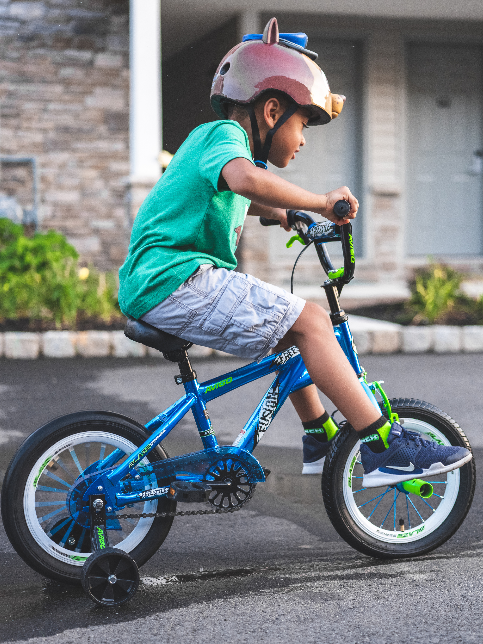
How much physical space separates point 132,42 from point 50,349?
3677 millimetres

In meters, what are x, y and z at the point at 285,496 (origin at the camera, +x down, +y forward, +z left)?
(0.84, 3.62, -0.21)

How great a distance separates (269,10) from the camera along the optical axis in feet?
31.5

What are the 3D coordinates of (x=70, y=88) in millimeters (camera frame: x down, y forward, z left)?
(-3010, 9711, 2207)

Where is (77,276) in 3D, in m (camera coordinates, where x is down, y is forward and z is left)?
(-0.48, 7.95, 1.72)

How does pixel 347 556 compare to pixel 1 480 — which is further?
pixel 1 480

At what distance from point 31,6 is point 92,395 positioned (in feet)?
20.9

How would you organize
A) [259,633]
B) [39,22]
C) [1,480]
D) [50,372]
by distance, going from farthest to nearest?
[39,22]
[50,372]
[1,480]
[259,633]

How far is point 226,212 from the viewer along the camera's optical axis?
2508 millimetres

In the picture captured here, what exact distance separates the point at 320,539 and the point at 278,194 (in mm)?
1485

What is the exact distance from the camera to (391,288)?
9.82 meters

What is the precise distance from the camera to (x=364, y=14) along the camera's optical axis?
9781mm

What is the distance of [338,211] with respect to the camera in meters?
2.36

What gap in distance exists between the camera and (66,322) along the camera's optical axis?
7355 mm

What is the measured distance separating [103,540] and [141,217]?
1.08m

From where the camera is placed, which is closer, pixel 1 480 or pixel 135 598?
pixel 135 598

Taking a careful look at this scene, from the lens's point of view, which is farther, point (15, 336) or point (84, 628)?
point (15, 336)

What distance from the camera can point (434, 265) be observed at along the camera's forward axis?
9.24m

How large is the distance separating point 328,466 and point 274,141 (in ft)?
3.79

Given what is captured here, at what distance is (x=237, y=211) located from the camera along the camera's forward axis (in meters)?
2.55

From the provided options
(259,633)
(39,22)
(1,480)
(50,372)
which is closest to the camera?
(259,633)

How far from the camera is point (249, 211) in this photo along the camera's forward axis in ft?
10.1

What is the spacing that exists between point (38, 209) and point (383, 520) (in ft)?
25.7
